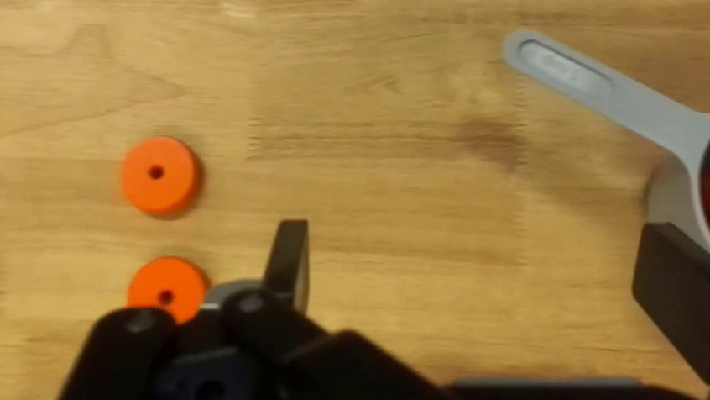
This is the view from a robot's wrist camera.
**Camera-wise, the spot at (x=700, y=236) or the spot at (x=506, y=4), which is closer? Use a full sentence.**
Comparing how far the spot at (x=700, y=236) and the spot at (x=506, y=4) are from the camera, the nearer is the spot at (x=700, y=236).

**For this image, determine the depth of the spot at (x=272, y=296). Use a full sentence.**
Measured from the camera, the spot at (x=272, y=296) is 12.0 cm away.

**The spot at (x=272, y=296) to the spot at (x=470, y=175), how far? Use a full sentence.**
The segment joining the spot at (x=272, y=296) and the spot at (x=470, y=175) has a length of 19.5 cm.

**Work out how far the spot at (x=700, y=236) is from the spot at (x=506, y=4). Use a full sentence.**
Taking depth into account, the spot at (x=700, y=236) and the spot at (x=506, y=4) are 14.7 cm apart.

